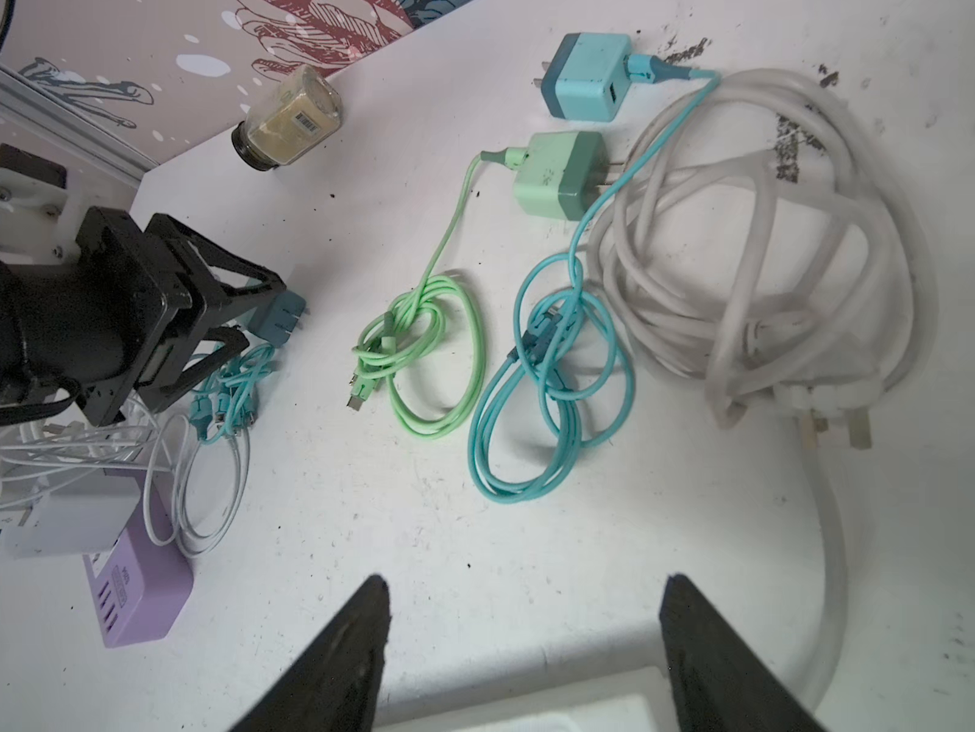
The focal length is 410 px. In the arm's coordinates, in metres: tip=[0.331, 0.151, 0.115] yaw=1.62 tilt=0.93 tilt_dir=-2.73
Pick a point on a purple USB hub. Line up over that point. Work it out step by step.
Purple USB hub: pixel (141, 575)
Going straight down, the gripper lands at: (624, 564)
Offset right in the image ≈ -0.335 m
Offset up in the image ≈ -0.010 m
Image right, in the arm's axes = (cos(yaw), sin(yaw)) = (cos(1.62), sin(1.62)) = (-0.049, 0.999)
Image up, in the arm's axes = (-sin(yaw), cos(yaw)) = (-0.999, -0.049)
Move = offset right × image right + offset up × image up = -0.335 × (-0.049, 0.999) + (-0.010) × (-0.999, -0.049) = (0.026, -0.334) m
New position = tip + move = (0.331, 0.151) + (0.026, -0.334) = (0.357, -0.183) m
Length of the move = √(0.026² + (-0.334)²) = 0.335 m
Already lined up (within 0.02 m)? 0.335 ≥ 0.02, so no
